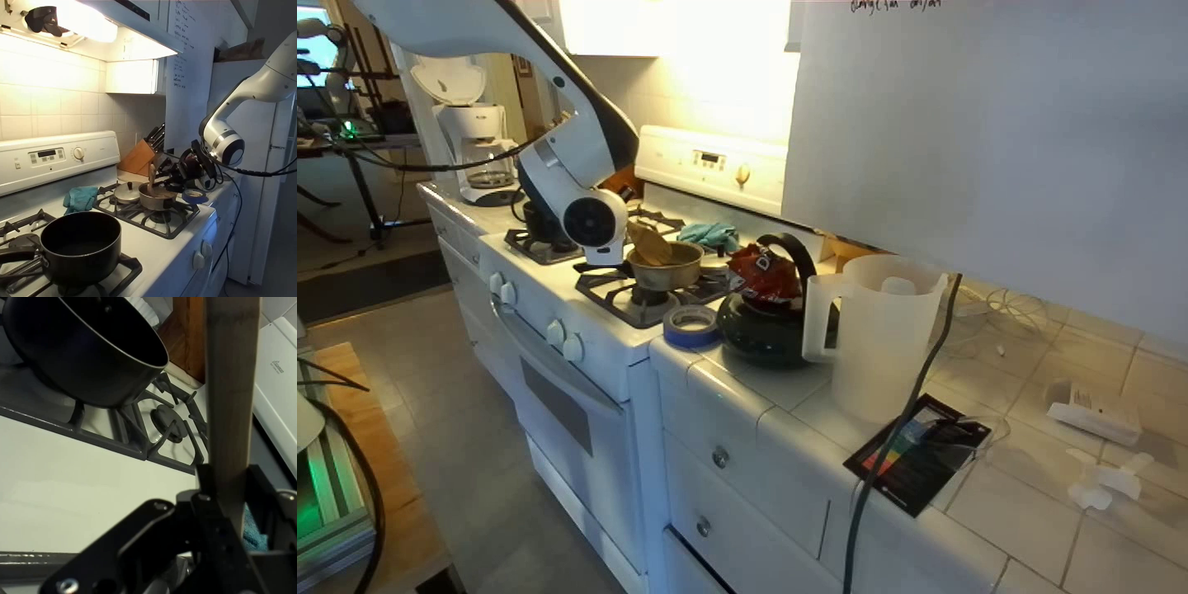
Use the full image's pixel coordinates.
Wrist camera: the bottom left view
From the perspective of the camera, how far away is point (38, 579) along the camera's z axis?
0.236 meters

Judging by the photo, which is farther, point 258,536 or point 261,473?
point 258,536

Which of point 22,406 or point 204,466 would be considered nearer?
point 204,466

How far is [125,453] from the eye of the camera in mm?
408

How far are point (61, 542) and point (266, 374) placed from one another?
536 mm

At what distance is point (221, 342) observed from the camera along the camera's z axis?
11.7 cm

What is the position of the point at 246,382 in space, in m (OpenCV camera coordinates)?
(0.041, -0.027, 0.125)

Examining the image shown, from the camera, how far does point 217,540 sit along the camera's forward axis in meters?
0.091

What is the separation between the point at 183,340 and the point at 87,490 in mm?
507

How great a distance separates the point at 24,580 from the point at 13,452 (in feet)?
0.388

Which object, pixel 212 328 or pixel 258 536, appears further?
pixel 258 536

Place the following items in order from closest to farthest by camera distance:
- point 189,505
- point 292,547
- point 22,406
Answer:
point 292,547, point 189,505, point 22,406

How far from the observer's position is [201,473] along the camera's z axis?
0.498 ft

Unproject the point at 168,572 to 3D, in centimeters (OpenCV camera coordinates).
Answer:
(2.2, 13.4, 31.8)

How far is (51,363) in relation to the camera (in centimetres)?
32.1

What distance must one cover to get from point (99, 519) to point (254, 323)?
24.9cm

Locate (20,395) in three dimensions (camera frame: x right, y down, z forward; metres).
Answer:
(-0.138, -0.055, 0.345)

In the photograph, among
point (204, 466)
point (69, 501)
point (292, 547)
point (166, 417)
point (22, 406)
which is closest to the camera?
point (292, 547)

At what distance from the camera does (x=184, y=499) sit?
13.4 centimetres

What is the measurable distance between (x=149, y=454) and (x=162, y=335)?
42.2 cm

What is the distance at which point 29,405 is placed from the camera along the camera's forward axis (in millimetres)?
344

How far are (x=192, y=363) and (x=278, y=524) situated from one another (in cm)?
69.7

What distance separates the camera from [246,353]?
119 mm
